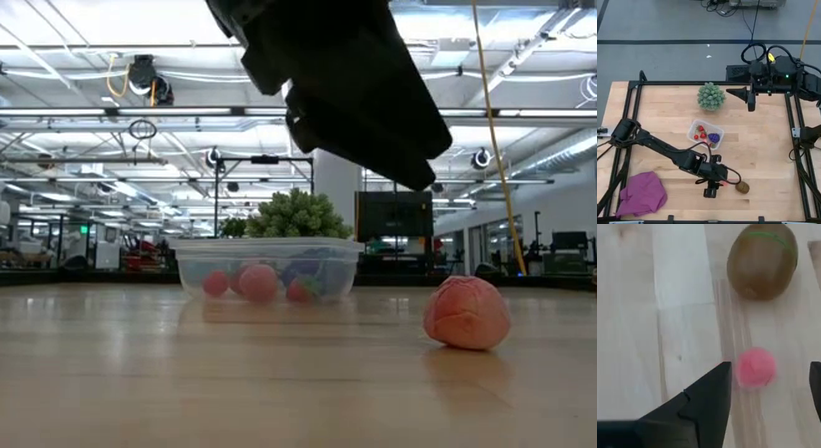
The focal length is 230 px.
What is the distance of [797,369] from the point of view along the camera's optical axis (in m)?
0.175

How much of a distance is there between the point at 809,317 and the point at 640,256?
0.509 feet

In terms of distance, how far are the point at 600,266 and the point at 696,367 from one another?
0.121 meters

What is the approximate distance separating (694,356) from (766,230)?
0.351 ft

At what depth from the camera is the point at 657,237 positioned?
0.221 metres

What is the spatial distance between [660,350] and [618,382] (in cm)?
3.7

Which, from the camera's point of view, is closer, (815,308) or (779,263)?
(779,263)

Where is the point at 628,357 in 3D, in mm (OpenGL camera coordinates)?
(-59, -16, -189)

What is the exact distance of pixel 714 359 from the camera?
183 millimetres

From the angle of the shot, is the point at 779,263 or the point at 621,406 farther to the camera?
the point at 621,406

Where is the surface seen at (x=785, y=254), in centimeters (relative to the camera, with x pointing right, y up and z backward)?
(5.5, 5.8, -15.8)

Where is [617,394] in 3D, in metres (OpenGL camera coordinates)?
(-0.064, -0.042, -0.181)

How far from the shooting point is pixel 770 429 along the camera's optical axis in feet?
0.539

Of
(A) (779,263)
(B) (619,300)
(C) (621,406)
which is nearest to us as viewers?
(A) (779,263)

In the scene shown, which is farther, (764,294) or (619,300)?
(619,300)

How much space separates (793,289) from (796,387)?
8.5cm

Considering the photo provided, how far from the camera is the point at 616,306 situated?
0.664ft

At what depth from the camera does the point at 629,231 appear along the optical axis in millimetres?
225

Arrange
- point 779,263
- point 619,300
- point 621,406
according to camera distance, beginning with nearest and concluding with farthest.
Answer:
point 779,263 → point 621,406 → point 619,300

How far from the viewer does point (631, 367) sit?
186 millimetres

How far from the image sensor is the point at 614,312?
201 millimetres

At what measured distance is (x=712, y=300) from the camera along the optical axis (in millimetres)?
198
